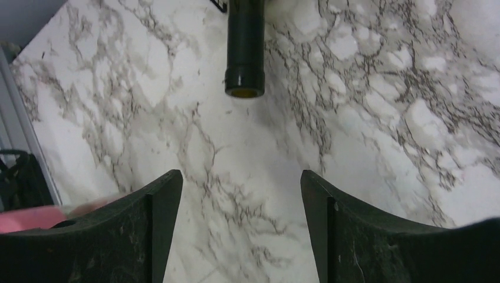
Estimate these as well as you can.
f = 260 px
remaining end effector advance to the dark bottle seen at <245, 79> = 7 centimeters
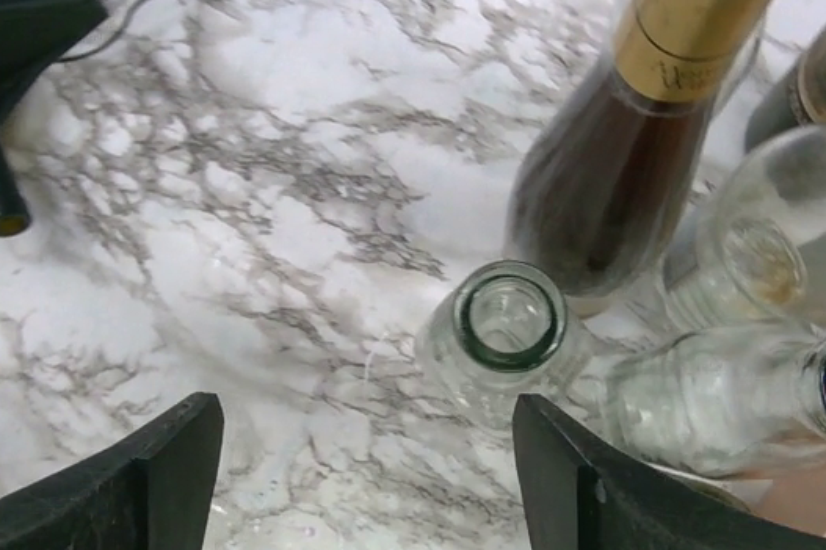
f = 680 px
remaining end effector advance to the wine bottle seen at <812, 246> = 12 centimeters
